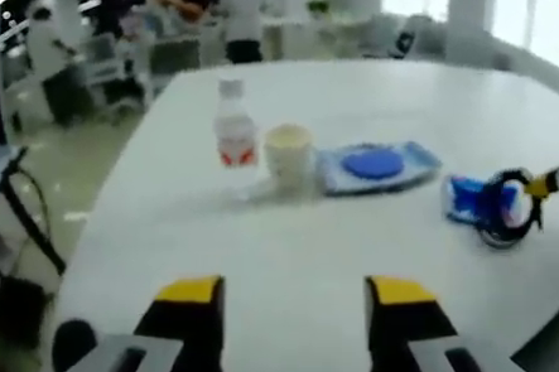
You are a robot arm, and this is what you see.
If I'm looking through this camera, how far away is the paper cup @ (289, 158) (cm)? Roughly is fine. Its depth is about 36 cm.
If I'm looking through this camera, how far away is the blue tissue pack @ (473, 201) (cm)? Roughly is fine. Its depth is about 34 cm.
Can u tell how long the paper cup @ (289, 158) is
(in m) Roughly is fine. It's about 0.09 m long.
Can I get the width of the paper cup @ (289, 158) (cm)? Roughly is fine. Approximately 6 cm.
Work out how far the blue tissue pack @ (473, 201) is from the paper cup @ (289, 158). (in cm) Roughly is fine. Just about 28 cm.
